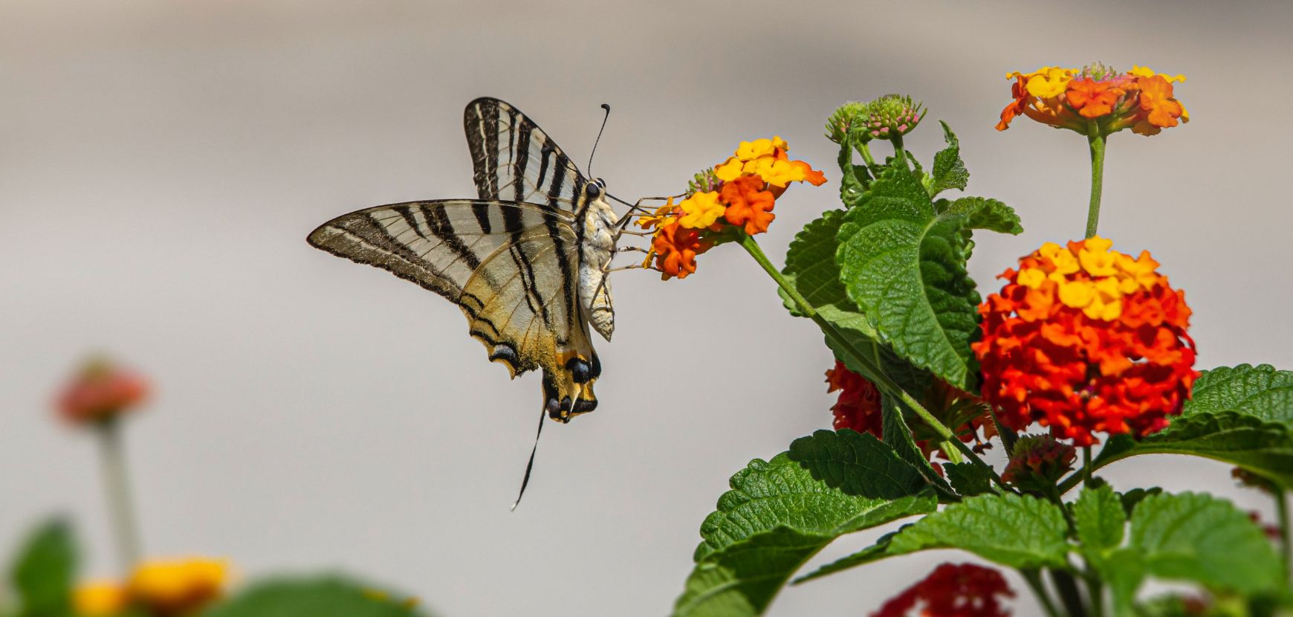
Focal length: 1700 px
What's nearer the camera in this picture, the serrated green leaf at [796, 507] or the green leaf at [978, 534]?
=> Going with the green leaf.
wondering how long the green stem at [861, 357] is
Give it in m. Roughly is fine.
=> Probably 0.05 m.
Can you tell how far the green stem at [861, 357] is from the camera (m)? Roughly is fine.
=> That's 0.24 m.
